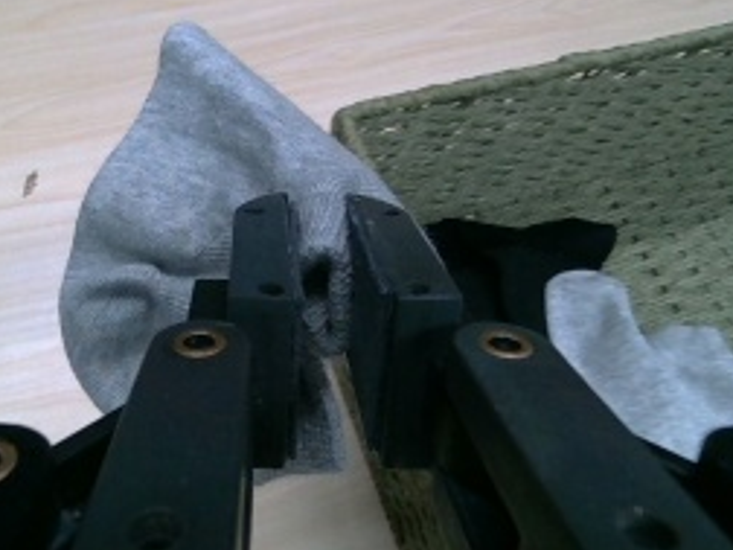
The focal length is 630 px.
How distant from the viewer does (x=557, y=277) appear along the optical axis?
12.43 inches

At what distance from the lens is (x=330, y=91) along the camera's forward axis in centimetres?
37.5

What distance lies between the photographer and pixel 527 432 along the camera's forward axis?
0.215 ft

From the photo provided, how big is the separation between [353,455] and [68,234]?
17.8cm

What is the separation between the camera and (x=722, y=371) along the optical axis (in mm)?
287

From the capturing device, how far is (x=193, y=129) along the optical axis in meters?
0.135

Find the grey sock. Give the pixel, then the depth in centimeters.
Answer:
[158, 208], 13.0 centimeters

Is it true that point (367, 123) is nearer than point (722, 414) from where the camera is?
Yes

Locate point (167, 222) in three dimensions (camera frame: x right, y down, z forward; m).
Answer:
(-0.042, -0.011, 0.130)

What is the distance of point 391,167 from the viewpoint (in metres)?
0.270

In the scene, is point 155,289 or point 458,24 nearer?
point 155,289

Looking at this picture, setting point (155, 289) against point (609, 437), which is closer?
point (609, 437)

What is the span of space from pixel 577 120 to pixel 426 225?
3.36 inches

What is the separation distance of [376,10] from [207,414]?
1.290ft

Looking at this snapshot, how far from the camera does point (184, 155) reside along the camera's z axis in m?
0.135

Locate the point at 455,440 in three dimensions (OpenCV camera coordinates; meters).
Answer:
(0.011, 0.021, 0.083)

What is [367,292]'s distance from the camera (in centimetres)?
9.5
